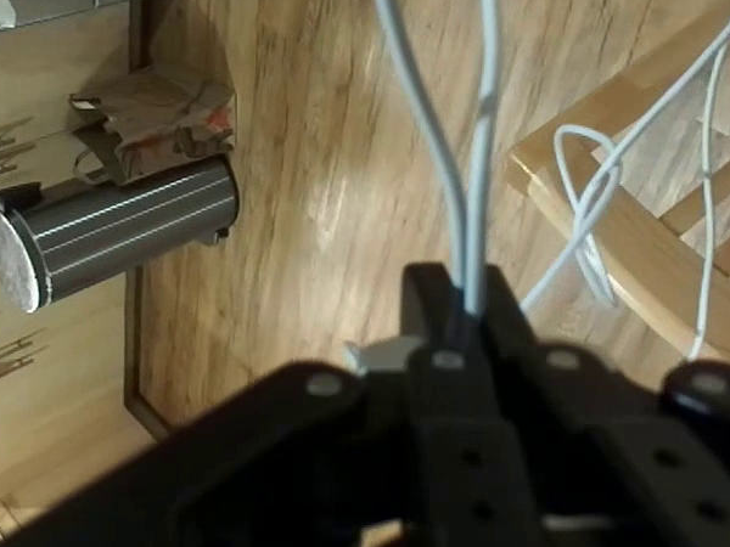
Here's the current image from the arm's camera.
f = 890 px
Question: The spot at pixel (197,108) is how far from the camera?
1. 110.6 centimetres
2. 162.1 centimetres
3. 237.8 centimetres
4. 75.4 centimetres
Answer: 3.

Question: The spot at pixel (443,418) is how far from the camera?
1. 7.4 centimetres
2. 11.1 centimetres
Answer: 2.

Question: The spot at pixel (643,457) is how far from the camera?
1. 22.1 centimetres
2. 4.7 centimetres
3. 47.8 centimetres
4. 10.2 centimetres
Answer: 4.

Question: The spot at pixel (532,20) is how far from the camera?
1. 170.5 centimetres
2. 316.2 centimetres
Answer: 1.

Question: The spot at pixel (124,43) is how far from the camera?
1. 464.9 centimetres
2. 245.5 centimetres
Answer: 2.

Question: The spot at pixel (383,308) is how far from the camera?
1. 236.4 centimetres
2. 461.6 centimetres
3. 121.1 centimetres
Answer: 1.

